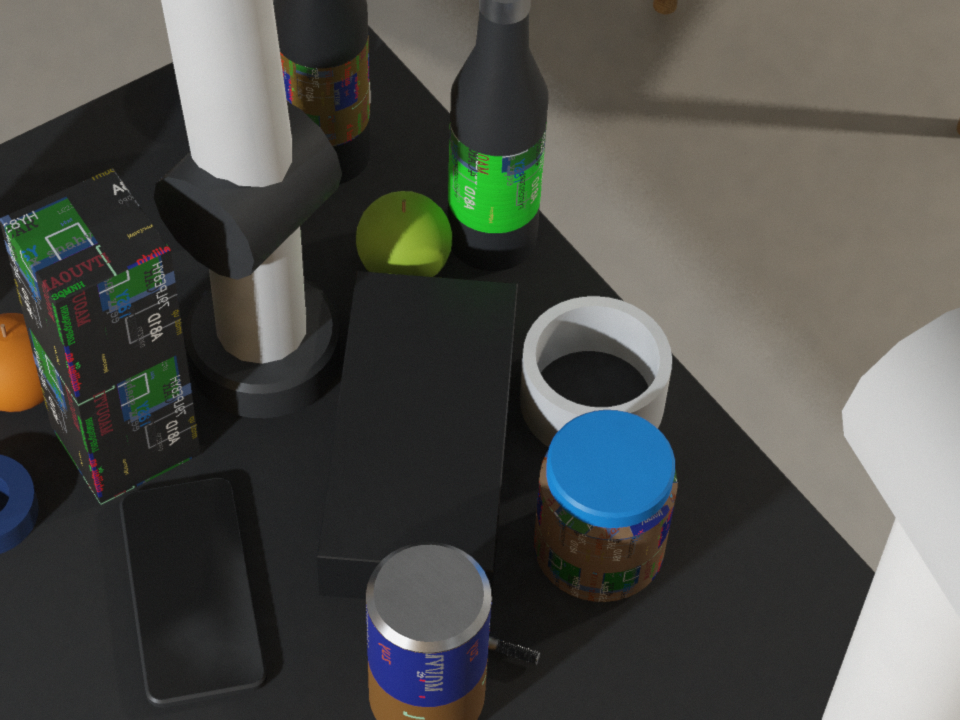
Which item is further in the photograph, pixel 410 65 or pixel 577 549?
pixel 410 65

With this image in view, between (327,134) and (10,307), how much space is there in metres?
0.23

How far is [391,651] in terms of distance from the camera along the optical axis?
1.10 metres

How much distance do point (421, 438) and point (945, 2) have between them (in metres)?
1.44

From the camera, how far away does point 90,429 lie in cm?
120.9

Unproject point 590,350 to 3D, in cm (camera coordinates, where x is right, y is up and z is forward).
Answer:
(7.1, 0.6, 134.9)

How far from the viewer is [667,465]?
3.887 feet

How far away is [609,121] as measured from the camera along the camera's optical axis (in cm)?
236.0

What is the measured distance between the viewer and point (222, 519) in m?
1.26

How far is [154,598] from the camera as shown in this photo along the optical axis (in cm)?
122.8

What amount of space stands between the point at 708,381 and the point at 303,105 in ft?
2.93

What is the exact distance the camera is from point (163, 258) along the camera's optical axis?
1131 mm

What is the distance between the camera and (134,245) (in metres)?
1.13

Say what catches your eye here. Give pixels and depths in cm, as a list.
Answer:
- jar (605, 505): 116.8 cm

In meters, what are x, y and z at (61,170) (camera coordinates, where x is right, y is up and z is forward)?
(-0.282, 0.128, 1.423)

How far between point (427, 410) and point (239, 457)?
0.407 ft

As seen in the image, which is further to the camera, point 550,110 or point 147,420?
point 550,110

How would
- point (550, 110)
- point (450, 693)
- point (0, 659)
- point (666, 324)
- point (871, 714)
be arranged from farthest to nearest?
point (550, 110), point (666, 324), point (0, 659), point (450, 693), point (871, 714)
